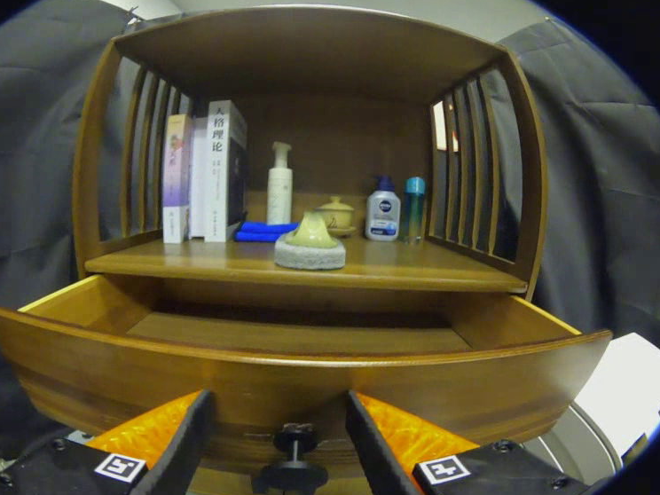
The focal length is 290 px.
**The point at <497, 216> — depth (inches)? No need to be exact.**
Approx. 15 inches

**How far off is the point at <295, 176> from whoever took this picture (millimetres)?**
Approx. 601 millimetres

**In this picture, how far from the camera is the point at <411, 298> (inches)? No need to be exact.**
Approx. 18 inches

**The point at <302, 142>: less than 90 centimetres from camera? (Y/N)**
Y

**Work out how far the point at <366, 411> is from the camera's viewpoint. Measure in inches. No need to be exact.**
Approx. 4 inches

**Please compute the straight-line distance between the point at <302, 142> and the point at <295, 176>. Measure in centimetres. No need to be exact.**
Approx. 9 centimetres

